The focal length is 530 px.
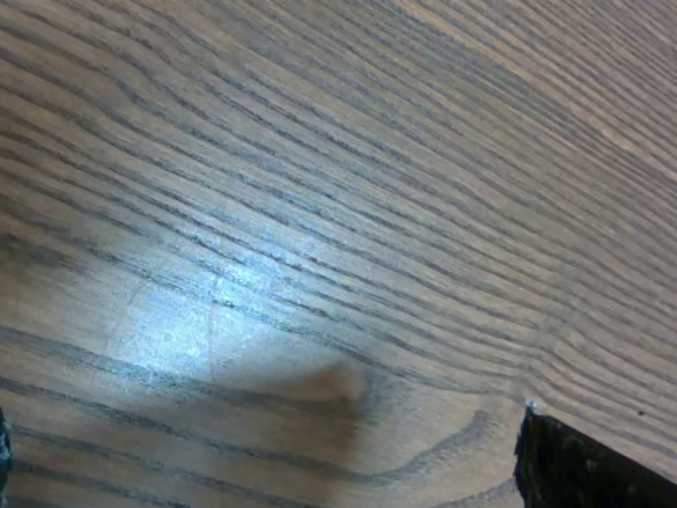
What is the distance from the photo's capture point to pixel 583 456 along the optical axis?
0.082 metres

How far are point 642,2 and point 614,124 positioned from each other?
0.146ft

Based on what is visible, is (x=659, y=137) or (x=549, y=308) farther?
(x=659, y=137)

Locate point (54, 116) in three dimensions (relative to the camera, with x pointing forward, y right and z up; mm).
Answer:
(100, -57, 28)

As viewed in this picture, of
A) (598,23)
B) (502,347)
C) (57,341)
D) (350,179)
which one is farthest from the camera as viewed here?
(598,23)

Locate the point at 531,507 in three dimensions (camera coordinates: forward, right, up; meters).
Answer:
(0.097, 0.033, -0.044)

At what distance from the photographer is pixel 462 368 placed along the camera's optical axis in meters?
0.145

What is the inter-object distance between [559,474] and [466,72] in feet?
0.342

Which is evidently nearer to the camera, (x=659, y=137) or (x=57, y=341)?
(x=57, y=341)

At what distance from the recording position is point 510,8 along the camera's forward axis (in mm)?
158

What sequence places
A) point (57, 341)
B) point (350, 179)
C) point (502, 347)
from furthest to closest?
point (502, 347) → point (350, 179) → point (57, 341)

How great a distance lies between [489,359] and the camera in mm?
149

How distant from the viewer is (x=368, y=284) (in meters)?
0.132

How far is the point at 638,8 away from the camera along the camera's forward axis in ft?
0.603

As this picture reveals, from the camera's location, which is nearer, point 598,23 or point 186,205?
point 186,205

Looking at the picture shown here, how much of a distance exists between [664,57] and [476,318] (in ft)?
0.382

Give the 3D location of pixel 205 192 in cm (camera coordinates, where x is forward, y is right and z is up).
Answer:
(11.4, -2.9, 1.3)

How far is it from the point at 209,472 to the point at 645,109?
17.3 cm

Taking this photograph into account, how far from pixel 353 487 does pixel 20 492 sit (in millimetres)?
74

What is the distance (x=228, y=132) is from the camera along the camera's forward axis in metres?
0.117

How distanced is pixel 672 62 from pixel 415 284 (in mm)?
127

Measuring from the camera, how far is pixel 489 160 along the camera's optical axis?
15.2 cm

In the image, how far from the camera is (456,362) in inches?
5.67
